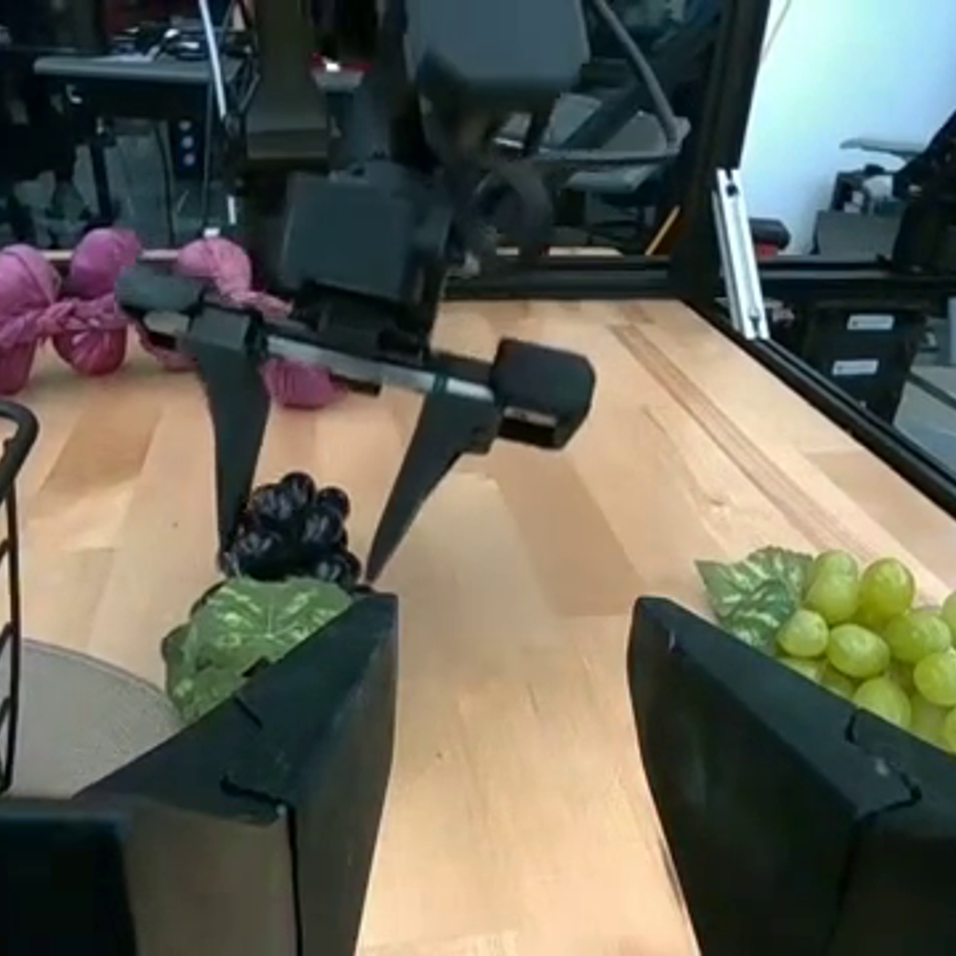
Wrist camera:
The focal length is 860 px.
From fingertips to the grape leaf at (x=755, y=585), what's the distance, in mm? 271mm
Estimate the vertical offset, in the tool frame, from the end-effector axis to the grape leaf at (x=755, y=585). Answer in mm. 103mm down
